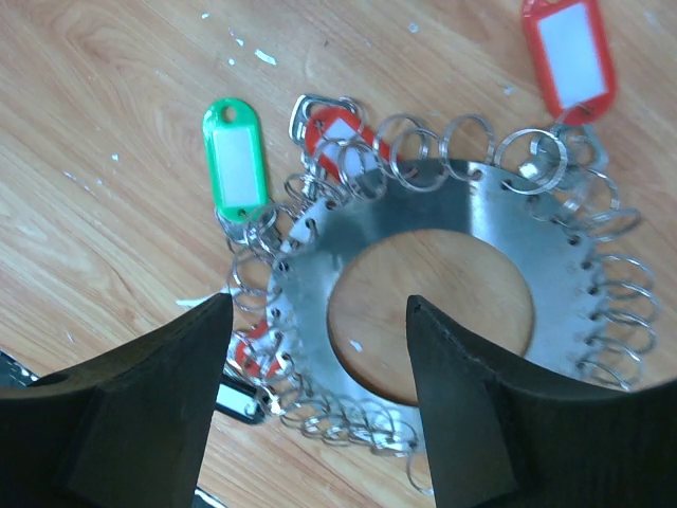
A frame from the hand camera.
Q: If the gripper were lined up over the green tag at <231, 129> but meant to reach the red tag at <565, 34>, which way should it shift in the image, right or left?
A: Right.
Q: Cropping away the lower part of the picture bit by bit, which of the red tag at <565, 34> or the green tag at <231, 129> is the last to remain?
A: The red tag.
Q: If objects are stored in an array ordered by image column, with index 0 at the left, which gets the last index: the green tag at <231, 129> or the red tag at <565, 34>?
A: The red tag.
